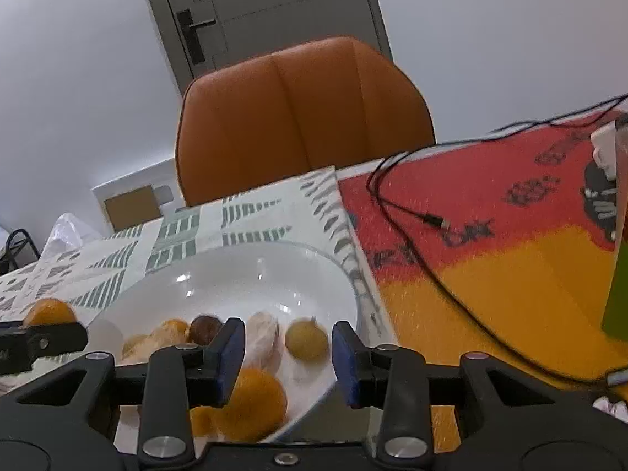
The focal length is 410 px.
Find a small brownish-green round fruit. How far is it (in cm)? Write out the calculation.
Position in the image: (306, 340)
Edge pixels: (291, 354), (321, 328)
Size in the image = √((321 − 291)² + (354 − 328)²) = 40 px
True size ≈ 2.4 cm
Distance from the camera = focal length × true size / size in the image = 410 × 2.4 / 40 = 24.6 cm
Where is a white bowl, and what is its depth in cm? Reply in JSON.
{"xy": [288, 280], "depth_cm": 29.4}
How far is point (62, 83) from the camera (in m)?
1.530
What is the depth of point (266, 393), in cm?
19.1
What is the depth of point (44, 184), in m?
1.711
